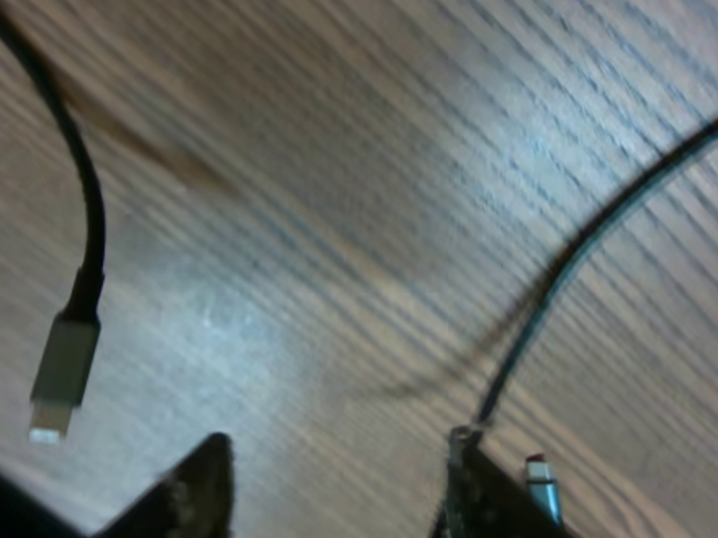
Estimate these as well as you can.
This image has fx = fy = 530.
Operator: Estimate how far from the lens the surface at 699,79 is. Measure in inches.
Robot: 5.8 inches
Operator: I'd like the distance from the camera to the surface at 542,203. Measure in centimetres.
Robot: 16.4 centimetres
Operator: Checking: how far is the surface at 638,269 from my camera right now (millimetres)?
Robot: 171 millimetres
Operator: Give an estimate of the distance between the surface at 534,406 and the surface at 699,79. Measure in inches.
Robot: 4.6 inches
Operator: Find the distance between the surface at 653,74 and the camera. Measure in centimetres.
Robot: 14.8 centimetres
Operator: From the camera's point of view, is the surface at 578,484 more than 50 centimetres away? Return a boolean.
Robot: false
